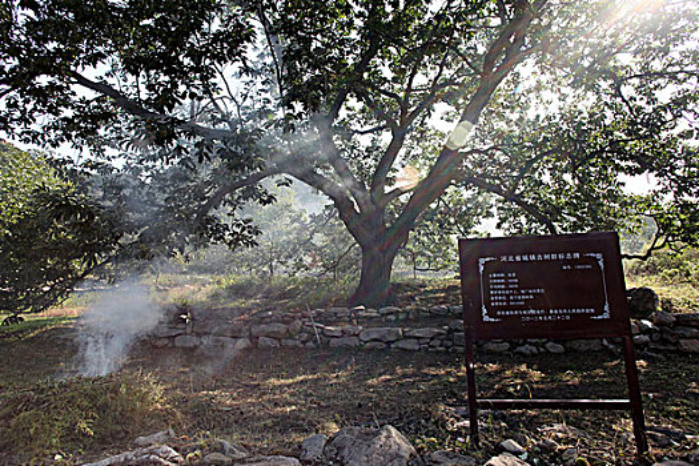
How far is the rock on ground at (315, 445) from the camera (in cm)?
302.1
